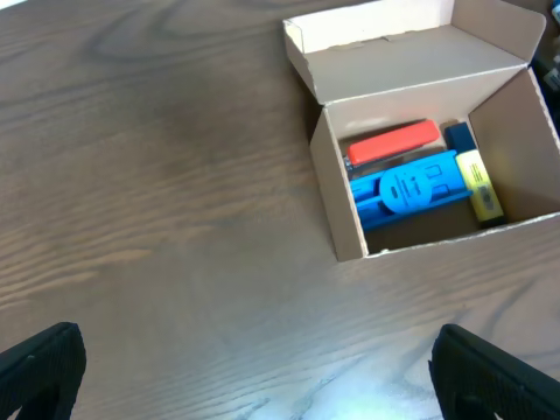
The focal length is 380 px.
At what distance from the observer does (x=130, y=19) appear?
44.7 cm

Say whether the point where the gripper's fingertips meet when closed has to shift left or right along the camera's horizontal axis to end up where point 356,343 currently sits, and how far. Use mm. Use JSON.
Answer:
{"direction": "right", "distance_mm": 85}

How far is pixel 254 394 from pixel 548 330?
0.31 meters

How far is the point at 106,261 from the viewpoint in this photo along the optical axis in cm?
39.3

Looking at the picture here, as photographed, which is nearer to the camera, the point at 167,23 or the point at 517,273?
the point at 517,273

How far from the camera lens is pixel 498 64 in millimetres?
353

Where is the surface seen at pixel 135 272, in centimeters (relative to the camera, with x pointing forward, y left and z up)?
(39.3, 15.4, -6.6)

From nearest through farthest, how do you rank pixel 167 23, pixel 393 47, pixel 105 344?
pixel 105 344, pixel 393 47, pixel 167 23

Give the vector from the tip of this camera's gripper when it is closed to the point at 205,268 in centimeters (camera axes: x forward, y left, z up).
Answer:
(30.3, 7.2, -2.9)

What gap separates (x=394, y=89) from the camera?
0.34 meters

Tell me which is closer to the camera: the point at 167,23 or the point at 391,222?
the point at 391,222

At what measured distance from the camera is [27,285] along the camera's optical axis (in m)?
0.38

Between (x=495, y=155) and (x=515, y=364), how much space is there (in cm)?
39.7

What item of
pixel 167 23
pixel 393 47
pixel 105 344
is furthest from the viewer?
pixel 167 23

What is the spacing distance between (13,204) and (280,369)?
1.116 ft

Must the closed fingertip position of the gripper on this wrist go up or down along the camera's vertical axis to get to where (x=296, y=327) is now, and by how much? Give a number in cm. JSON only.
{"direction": "down", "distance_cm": 8.7}

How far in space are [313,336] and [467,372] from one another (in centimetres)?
32.3

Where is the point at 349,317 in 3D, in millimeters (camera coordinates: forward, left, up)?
(398, -71, -112)

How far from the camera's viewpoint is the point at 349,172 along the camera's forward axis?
418 mm

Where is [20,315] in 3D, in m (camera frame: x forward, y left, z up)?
(0.377, 0.273, -0.111)

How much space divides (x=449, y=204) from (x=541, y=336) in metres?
0.16

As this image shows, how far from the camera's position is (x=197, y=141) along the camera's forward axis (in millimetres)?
423

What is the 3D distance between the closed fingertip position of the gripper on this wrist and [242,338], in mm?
310

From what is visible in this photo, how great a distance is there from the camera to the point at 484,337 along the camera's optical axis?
0.40 m

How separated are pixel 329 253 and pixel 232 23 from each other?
0.971ft

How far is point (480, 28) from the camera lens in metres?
0.40
